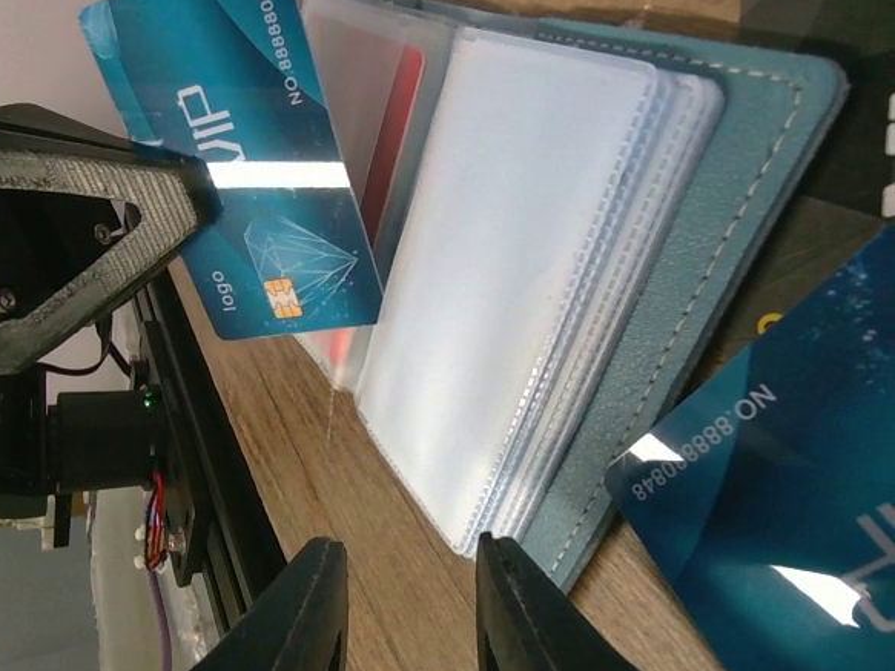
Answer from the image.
The arm's lateral step to align the jaws with the blue VIP card at column 208, row 68 is 0.044 m left.
The gripper's vertical error to the blue VIP card at column 208, row 68, expressed in its own frame, is 0.073 m up.
